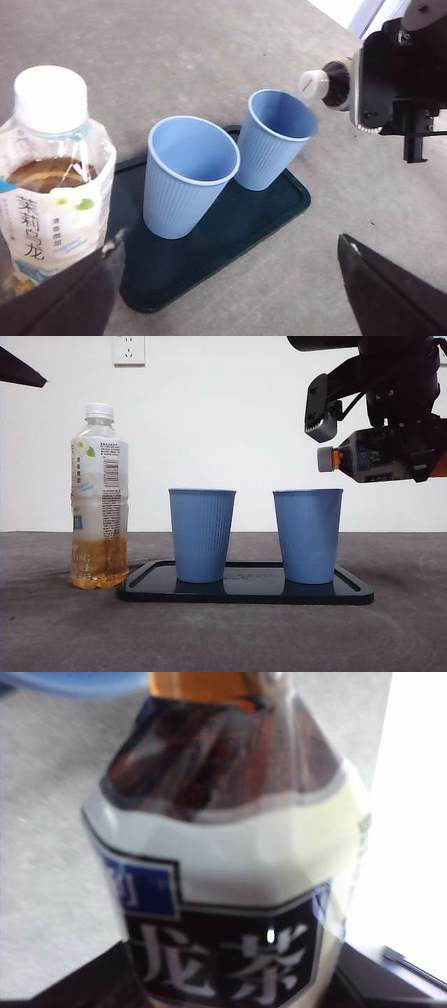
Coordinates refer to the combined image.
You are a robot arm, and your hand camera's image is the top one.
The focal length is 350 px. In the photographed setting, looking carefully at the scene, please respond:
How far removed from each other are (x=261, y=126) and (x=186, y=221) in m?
0.12

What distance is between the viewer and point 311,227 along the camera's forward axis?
1.456 feet

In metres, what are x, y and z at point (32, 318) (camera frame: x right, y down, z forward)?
(-0.041, 0.032, 0.077)

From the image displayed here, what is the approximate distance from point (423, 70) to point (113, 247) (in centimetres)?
27.2

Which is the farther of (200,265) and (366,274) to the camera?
(200,265)

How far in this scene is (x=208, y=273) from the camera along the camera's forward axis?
354 mm

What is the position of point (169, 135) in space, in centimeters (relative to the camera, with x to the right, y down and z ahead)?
(-5.1, -3.1, 33.5)

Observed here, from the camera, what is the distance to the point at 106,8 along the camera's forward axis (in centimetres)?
63.2

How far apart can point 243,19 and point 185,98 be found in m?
0.35

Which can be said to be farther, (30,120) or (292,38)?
(292,38)

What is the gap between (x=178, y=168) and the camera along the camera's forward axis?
37.0cm

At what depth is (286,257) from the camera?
0.40 m

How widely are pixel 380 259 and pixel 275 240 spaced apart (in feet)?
1.05

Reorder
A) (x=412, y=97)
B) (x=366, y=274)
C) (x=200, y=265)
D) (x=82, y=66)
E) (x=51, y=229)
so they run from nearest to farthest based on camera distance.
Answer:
(x=366, y=274) → (x=51, y=229) → (x=412, y=97) → (x=200, y=265) → (x=82, y=66)

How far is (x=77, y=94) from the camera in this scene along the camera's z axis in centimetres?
17.0

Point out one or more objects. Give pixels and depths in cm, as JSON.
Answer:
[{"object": "pale bottle", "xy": [51, 176], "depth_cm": 17.9}]

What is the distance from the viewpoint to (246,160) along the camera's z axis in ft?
1.35

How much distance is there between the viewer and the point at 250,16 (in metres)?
0.81
